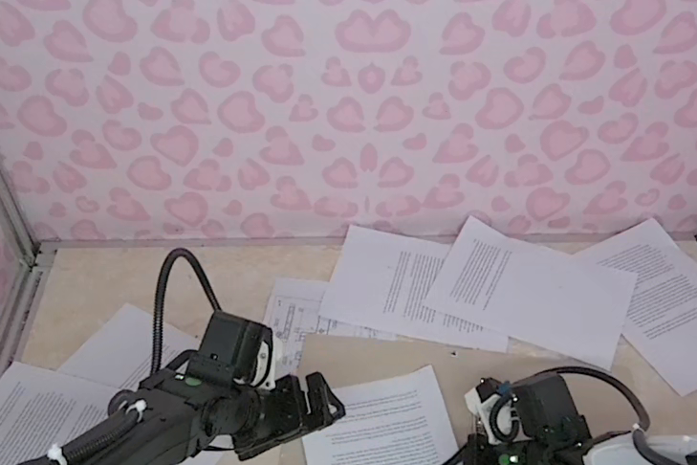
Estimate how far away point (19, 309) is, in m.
1.186
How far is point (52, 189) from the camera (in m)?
1.186
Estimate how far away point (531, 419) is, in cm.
80.9
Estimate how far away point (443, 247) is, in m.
1.231
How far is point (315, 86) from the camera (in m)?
1.049
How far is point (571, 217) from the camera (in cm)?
124.4
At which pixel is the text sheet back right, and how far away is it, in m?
(683, 315), 1.125 m
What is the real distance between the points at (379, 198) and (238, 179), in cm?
23.6
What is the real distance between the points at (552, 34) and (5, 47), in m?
0.756
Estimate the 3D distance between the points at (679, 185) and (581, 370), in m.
0.464
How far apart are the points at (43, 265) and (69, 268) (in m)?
0.068
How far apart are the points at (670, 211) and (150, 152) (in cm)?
88.1
